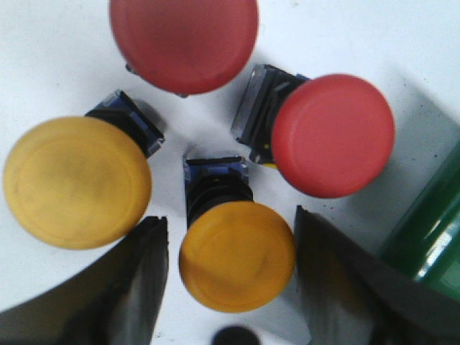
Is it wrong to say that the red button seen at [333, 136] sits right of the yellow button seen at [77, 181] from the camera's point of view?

No.

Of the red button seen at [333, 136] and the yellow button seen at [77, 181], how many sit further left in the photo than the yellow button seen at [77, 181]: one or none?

None.

